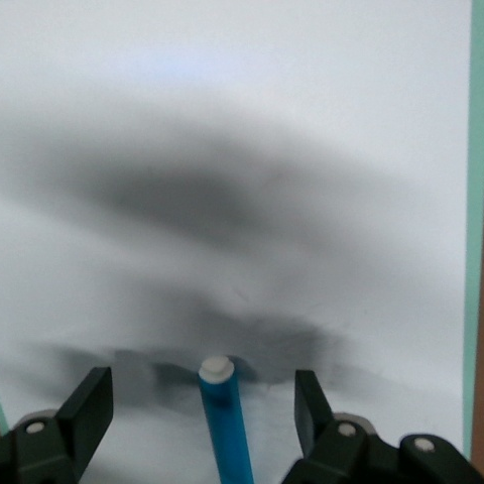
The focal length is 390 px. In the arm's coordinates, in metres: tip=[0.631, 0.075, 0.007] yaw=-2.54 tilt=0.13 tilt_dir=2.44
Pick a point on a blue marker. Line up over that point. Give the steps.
Blue marker: pixel (225, 424)
Where the gripper would land: (206, 385)
Error right in the picture ~ 0.007 m
Error up in the picture ~ -0.018 m
Picture right, in the arm's axes = (cos(yaw), sin(yaw)) = (cos(-2.54), sin(-2.54)) = (-0.824, -0.566)
Picture up, in the arm's axes = (-sin(yaw), cos(yaw)) = (0.566, -0.824)
Move = error right * picture right + error up * picture up = 0.007 * (-0.824, -0.566) + (-0.018) * (0.566, -0.824) = (-0.016, 0.011) m
Target = tip + move = (0.631, 0.075) + (-0.016, 0.011) = (0.615, 0.086) m
Length of the move = sqrt((-0.016)**2 + 0.011**2) = 0.019 m
Lined up to begin with (within 0.02 m)? 0.019 < 0.02, so yes
